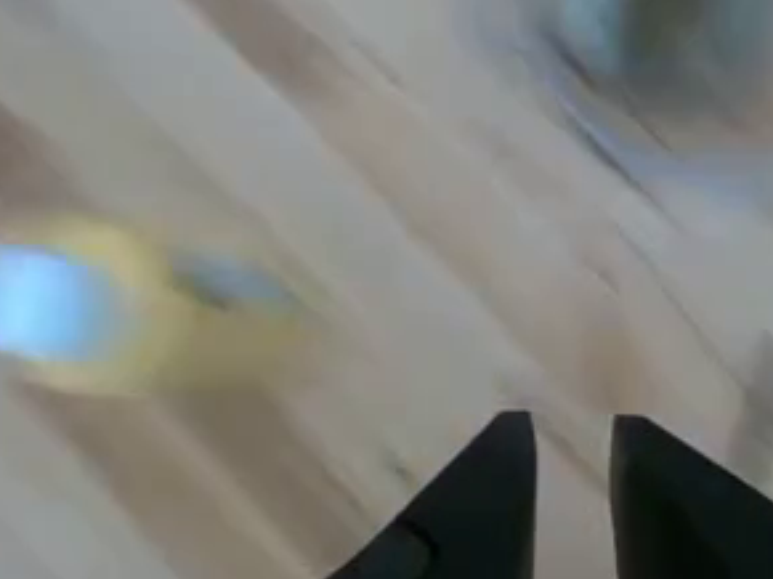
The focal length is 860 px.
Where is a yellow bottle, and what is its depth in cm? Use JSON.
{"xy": [123, 314], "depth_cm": 23.0}
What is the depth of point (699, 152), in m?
0.358
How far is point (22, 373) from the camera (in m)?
0.383
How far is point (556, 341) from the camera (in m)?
0.360
